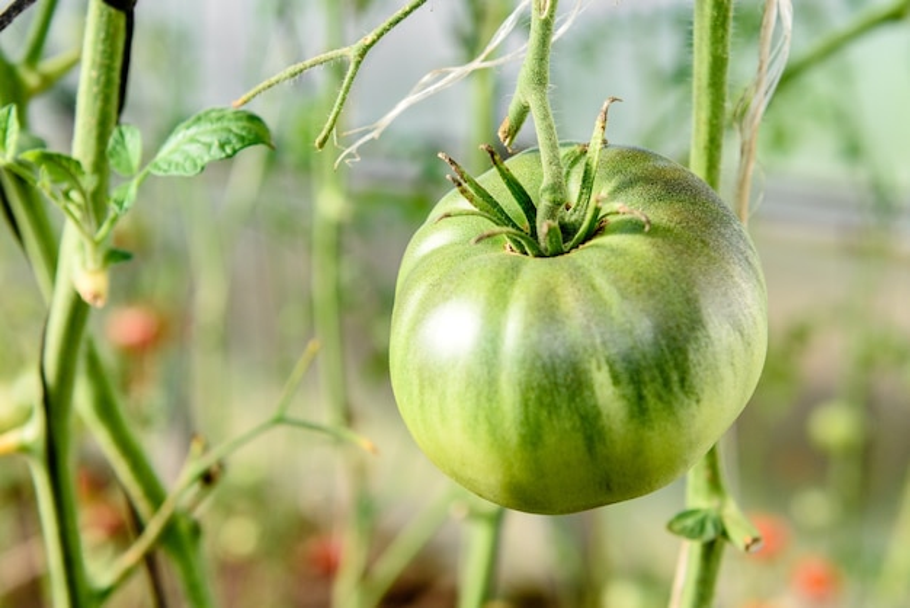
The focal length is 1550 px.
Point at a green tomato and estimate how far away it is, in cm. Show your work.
Position in the image: (579, 338)
Edges: (401, 416), (756, 259)
Size in pixels = sqrt((756 - 401)**2 + (416 - 259)**2) = 388 px
Real size ~ 8.5 cm
Depth = focal length * real size / size in pixels = 1550 * 8.5 / 388 = 34.0 cm
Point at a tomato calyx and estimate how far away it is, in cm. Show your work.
Position in the image: (526, 226)
Edges: (439, 218), (643, 214)
Size in pixels = sqrt((643 - 439)**2 + (218 - 214)**2) = 204 px
Real size ~ 4.7 cm
Depth = focal length * real size / size in pixels = 1550 * 4.7 / 204 = 35.7 cm
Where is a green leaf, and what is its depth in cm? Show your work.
Position in the image: (208, 141)
Edges: (149, 168), (260, 120)
Size in pixels = sqrt((260 - 149)**2 + (168 - 120)**2) = 121 px
Real size ~ 3.2 cm
Depth = focal length * real size / size in pixels = 1550 * 3.2 / 121 = 41.0 cm
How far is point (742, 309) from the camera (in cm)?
34.1
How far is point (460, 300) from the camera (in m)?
0.35
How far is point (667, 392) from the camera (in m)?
0.34
